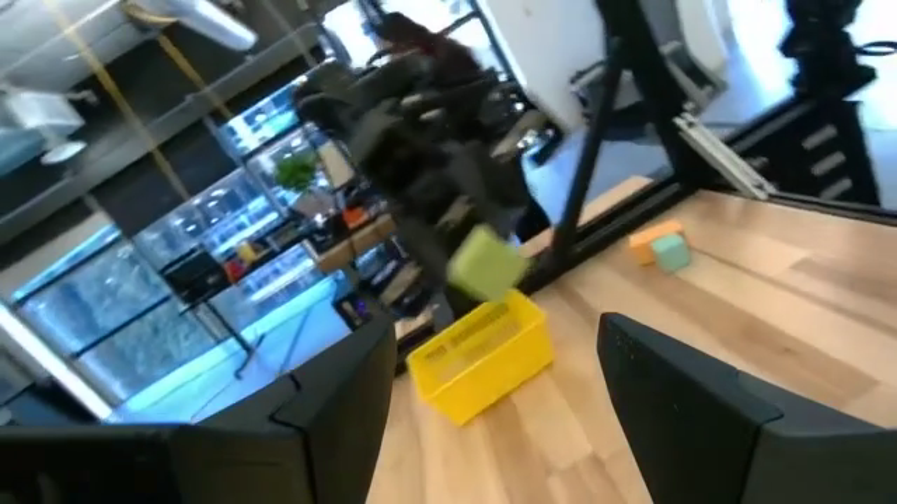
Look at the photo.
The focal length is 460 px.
Question: To shift a zoomed-in viewing window from the matte green cube seen at (487, 265) over to the orange cube seen at (667, 228), would the window move right or left?
Answer: Right

Question: With only the camera's flash as light, would the matte green cube seen at (487, 265) receive more flash light than the orange cube seen at (667, 228)?
Answer: Yes

Question: If the orange cube seen at (667, 228) were packed so it is in the same image column as the matte green cube seen at (487, 265), would that mean pushing it right?
Answer: No

Question: If an ultrasonic sensor beside the lens pinged both, which echo would return first: the orange cube seen at (667, 228) or the matte green cube seen at (487, 265)?
Answer: The matte green cube

